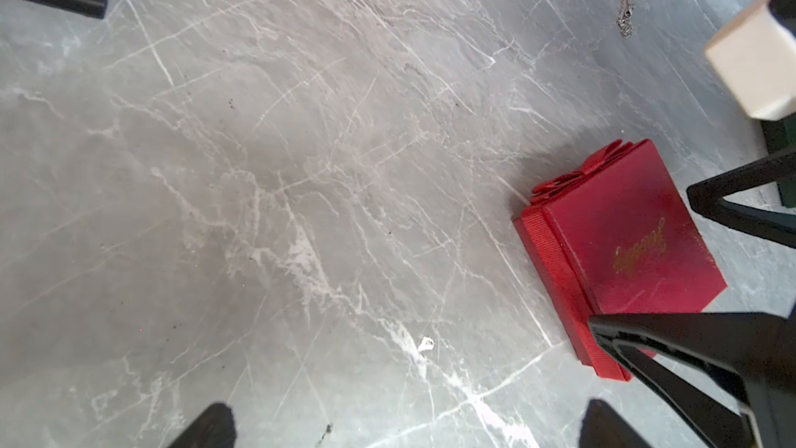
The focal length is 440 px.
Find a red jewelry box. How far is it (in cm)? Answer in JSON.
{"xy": [608, 229], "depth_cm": 21.4}
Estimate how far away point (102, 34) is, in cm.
18.3
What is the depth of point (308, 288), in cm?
19.1
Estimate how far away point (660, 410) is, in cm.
24.5
